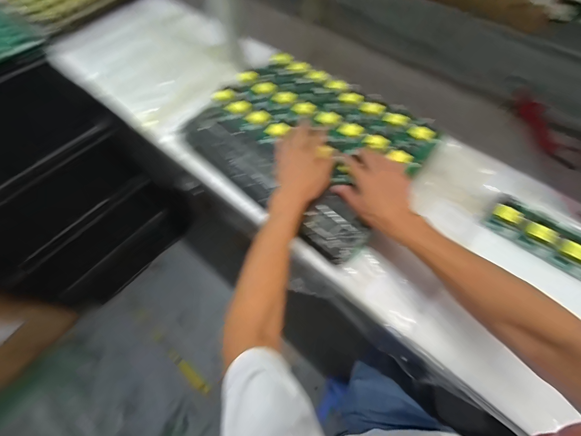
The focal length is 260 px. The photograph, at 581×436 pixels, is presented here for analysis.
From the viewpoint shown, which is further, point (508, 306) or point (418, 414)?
point (418, 414)

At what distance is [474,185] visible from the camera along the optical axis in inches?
22.45

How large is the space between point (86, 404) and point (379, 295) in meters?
1.224

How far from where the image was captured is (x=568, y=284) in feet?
1.498

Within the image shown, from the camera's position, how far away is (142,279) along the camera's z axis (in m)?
1.227

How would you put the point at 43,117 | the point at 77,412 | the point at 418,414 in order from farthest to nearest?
the point at 77,412
the point at 43,117
the point at 418,414

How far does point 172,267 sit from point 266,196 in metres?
0.977

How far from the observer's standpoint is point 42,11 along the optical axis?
0.795m

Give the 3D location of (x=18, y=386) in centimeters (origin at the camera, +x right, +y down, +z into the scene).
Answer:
(-130.9, 81.1, 127.0)

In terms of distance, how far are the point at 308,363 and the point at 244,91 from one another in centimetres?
102.6

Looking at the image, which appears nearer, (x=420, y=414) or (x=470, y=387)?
(x=470, y=387)

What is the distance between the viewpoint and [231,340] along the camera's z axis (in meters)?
0.309

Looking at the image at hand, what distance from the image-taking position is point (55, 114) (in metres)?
0.623

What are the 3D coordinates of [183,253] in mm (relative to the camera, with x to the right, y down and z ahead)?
(-534, 176, 1320)

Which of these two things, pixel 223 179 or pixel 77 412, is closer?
pixel 223 179

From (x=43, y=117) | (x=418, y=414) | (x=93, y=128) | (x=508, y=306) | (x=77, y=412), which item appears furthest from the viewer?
(x=77, y=412)

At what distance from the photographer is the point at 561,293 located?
466 millimetres

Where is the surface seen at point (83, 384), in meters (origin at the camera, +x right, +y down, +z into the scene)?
(-0.815, 0.653, 1.037)

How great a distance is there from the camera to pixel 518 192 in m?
0.550

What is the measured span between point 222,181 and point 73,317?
1081 millimetres

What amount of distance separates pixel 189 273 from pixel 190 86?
905 millimetres

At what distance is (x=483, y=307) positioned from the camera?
0.347 meters

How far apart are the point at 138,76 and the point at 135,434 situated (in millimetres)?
1205
